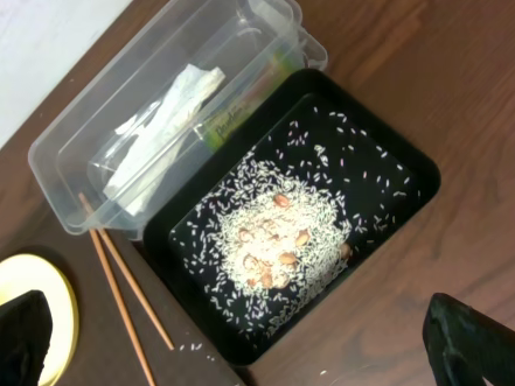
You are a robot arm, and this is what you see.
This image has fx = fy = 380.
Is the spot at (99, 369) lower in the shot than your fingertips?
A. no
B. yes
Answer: B. yes
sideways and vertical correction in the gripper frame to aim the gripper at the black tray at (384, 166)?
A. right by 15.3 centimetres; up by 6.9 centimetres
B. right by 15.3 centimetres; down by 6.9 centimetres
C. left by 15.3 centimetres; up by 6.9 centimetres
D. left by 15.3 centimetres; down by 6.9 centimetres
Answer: B. right by 15.3 centimetres; down by 6.9 centimetres
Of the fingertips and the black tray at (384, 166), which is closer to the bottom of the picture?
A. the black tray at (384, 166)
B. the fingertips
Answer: B. the fingertips
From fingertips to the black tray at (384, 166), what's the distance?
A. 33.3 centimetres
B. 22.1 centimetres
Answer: A. 33.3 centimetres
